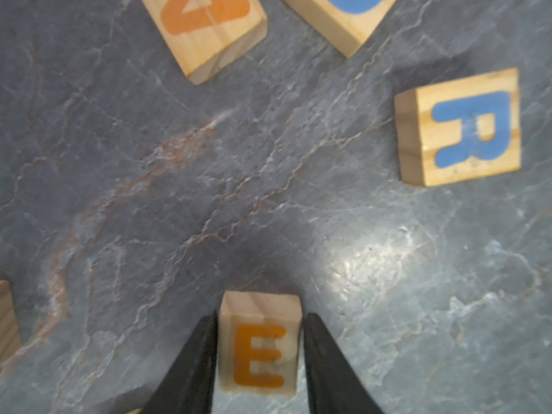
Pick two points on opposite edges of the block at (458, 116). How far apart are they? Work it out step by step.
Physical size ≈ 2.9 cm
Edges: (451, 80), (470, 179)
Size in pixels = √((470 - 451)² + (179 - 80)²) = 101 px
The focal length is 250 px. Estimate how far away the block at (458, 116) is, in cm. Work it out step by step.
Depth = focal length × physical size / size in pixels = 250 × 2.9 / 101 = 7.2 cm
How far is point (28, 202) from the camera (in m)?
0.098
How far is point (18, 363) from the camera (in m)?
0.109
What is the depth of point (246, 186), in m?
0.094
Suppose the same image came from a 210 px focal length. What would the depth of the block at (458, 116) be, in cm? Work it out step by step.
Depth = focal length × physical size / size in pixels = 210 × 2.9 / 101 = 6.0 cm
